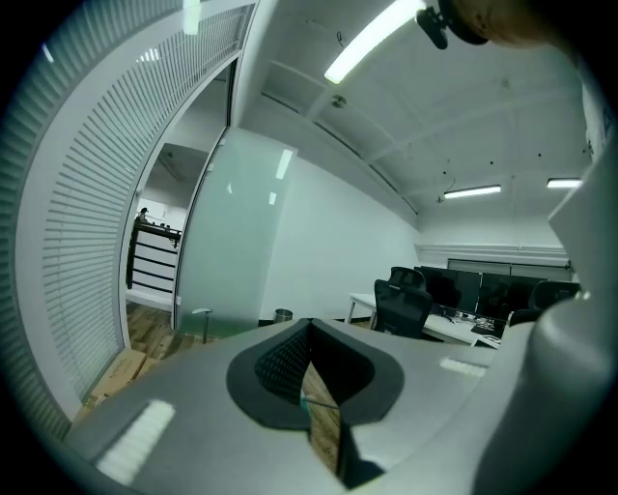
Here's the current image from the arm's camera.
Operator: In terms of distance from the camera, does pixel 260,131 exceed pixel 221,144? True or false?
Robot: True
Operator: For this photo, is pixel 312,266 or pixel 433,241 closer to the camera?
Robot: Pixel 312,266
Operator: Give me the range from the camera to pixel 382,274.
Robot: Approx. 2.90 metres
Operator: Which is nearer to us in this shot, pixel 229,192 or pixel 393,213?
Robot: Pixel 229,192
